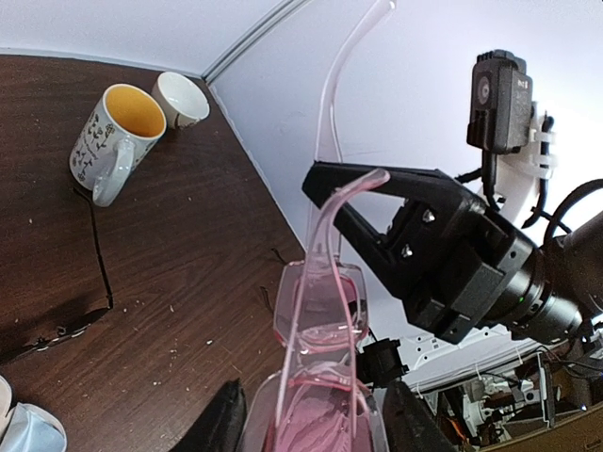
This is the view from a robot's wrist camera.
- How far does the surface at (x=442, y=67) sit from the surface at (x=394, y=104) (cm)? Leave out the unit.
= 13.9
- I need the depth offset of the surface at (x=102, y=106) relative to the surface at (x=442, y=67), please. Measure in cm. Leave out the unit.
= -30.1
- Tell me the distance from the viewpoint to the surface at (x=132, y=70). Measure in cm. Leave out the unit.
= 49.8
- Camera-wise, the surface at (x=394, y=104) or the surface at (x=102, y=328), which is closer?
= surface at (x=102, y=328)
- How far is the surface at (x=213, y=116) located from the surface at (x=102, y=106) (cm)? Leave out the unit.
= 41.7
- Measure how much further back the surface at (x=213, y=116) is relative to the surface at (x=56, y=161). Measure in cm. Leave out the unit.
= 35.7
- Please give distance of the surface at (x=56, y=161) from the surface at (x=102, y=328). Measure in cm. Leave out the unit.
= 22.0
